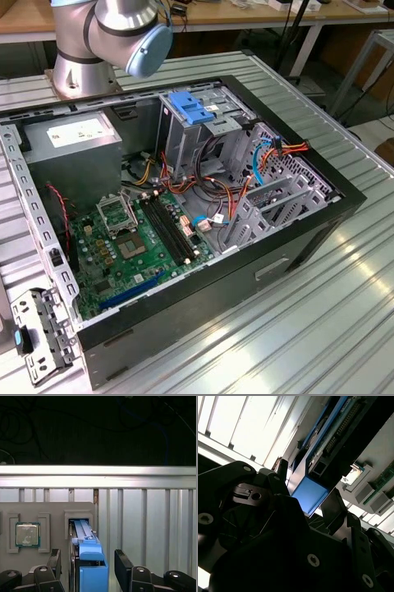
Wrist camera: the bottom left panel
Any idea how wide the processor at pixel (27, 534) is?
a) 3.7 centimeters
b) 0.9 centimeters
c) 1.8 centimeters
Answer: a) 3.7 centimeters
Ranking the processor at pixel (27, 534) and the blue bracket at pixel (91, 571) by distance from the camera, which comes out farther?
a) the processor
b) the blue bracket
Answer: a) the processor
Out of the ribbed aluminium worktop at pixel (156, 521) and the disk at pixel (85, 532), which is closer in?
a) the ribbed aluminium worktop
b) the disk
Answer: b) the disk
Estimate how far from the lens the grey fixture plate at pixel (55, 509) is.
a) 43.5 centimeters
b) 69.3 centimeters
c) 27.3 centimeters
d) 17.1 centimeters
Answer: c) 27.3 centimeters
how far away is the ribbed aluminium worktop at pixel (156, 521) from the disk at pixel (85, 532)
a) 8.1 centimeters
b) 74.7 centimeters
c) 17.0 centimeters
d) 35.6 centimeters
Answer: c) 17.0 centimeters
